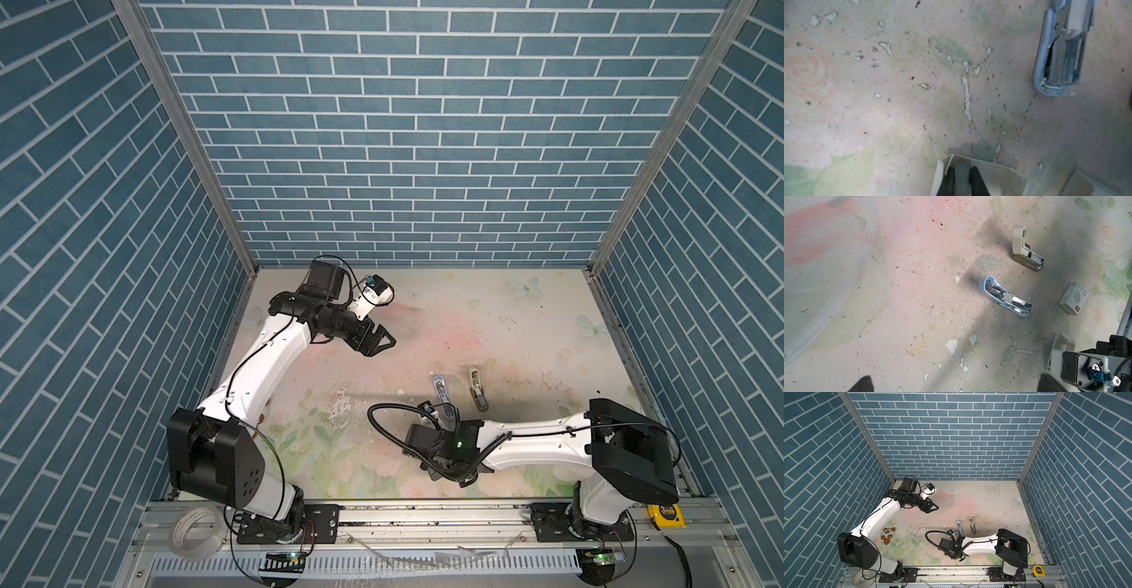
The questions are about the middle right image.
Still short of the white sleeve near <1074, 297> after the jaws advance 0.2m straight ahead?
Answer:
Yes.
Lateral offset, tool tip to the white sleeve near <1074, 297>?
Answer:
0.226m to the right.
